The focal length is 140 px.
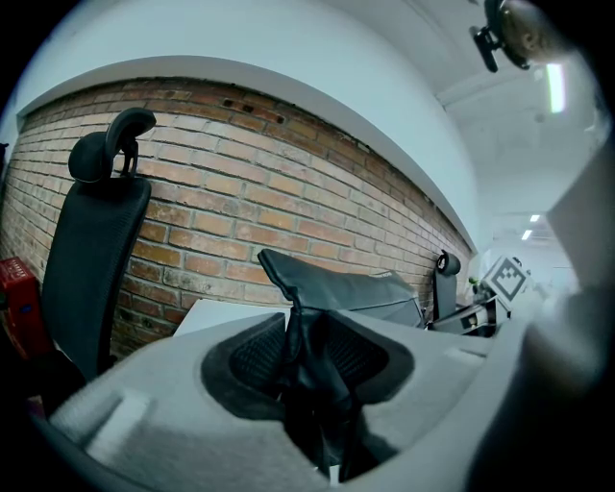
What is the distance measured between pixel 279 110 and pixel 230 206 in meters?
0.39

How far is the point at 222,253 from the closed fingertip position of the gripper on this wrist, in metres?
0.36

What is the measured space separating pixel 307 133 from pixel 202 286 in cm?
61.7

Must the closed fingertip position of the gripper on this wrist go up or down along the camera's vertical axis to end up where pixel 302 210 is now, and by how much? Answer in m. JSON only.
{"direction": "up", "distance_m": 0.162}

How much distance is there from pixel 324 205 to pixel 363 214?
0.611 ft

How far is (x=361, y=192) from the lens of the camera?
555 millimetres

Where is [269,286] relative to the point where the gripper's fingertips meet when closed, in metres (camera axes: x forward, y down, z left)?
(0.324, 0.080, 0.124)

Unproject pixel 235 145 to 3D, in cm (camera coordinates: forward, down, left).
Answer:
(36.7, -30.2, 21.7)

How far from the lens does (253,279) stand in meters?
0.41

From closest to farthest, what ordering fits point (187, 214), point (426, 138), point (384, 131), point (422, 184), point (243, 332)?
1. point (243, 332)
2. point (187, 214)
3. point (384, 131)
4. point (426, 138)
5. point (422, 184)

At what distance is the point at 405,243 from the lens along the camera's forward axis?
69.3 cm

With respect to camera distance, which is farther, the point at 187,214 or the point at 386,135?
the point at 386,135

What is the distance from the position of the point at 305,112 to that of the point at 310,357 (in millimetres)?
680

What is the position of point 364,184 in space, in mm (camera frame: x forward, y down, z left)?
(559, -249, -242)

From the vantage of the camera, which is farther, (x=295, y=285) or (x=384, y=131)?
(x=384, y=131)

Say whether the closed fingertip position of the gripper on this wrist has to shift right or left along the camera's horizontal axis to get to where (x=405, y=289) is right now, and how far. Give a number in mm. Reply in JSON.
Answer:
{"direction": "right", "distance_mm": 147}

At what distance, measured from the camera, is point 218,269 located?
37.3 centimetres

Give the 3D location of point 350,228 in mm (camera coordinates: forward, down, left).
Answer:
(540, -61, -166)

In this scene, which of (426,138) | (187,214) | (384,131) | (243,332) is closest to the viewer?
(243,332)

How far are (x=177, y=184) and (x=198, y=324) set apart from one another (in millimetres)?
376

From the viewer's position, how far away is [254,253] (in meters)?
0.41

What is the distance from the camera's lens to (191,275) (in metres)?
0.34

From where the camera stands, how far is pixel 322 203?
1.602 feet

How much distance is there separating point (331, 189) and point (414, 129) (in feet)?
1.68

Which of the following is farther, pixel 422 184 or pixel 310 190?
pixel 422 184

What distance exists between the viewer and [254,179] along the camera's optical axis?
15.67 inches

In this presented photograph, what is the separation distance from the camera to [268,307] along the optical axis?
0.43 meters
